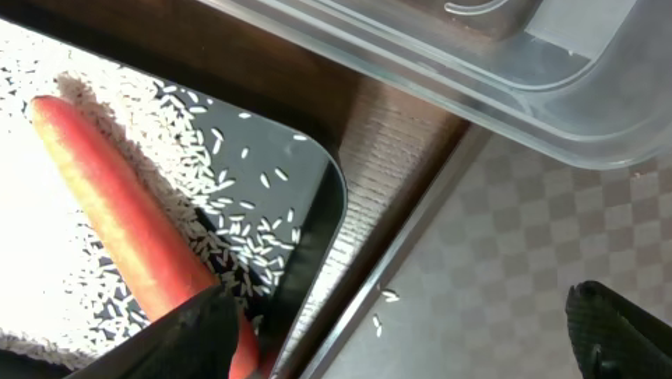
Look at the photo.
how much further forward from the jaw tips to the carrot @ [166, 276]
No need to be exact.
7 cm
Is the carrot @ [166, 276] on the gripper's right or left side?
Left
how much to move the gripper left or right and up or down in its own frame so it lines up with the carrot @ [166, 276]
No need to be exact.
9 cm left; 5 cm down
